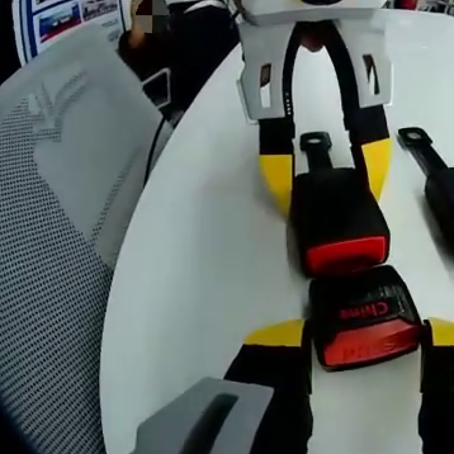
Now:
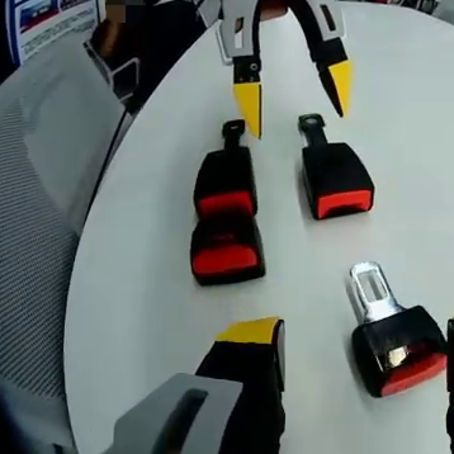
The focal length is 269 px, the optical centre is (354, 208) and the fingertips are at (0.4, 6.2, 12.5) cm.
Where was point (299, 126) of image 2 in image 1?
[401, 140]
